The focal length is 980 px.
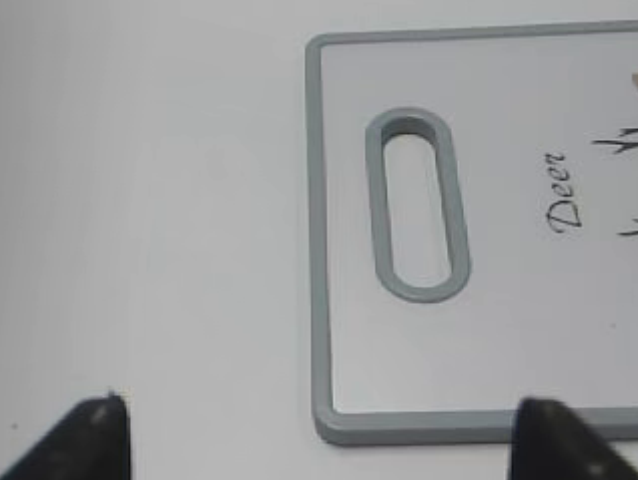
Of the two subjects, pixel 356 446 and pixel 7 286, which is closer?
pixel 356 446

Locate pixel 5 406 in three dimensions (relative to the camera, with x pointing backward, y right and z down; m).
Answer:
(-0.388, -0.123, 0.065)

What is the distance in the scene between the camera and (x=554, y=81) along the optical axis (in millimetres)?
486

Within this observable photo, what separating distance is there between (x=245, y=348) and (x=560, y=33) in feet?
0.786

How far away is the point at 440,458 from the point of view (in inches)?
14.55

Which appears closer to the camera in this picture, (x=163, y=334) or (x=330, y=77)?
(x=163, y=334)

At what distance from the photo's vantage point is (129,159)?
1.534 feet

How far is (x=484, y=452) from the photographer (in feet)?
1.217

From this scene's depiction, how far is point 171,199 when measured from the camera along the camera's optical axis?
451 mm

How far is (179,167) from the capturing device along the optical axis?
1.519 ft

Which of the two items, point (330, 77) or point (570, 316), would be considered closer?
point (570, 316)

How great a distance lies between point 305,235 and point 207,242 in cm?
4.4

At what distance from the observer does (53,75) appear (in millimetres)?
505

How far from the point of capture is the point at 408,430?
37.5 cm

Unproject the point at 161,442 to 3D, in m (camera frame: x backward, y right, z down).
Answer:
(-0.377, -0.060, 0.077)

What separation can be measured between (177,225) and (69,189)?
57 mm

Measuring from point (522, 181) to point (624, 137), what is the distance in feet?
0.184

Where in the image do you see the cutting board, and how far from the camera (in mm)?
[336,242], 431 mm
